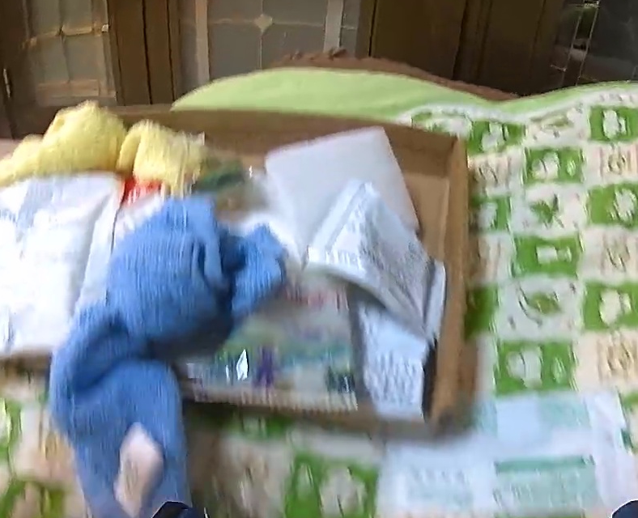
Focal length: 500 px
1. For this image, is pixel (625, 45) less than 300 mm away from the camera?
No.
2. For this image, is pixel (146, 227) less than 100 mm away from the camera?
No.
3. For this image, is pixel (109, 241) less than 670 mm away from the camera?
Yes.
